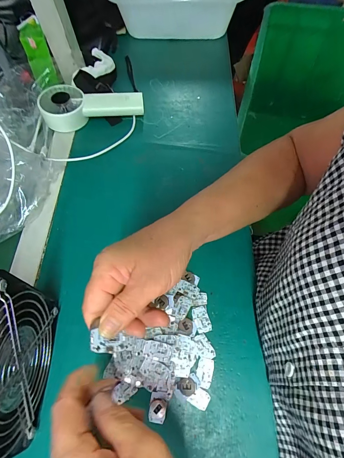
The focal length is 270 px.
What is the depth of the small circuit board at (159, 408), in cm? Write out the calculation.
Endpoints: (160, 392), (155, 424)
Physical span ~ 3.5 cm
Span in the image = sqrt((160 - 155)**2 + (424 - 392)**2) = 32 px
Depth = focal length * physical span / span in the image = 270 * 3.5 / 32 = 29.5 cm
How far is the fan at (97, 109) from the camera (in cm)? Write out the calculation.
Endpoints: (40, 113), (142, 96)
Physical span ~ 18.8 cm
Span in the image = sqrt((142 - 40)**2 + (113 - 96)**2) = 103 px
Depth = focal length * physical span / span in the image = 270 * 18.8 / 103 = 49.3 cm
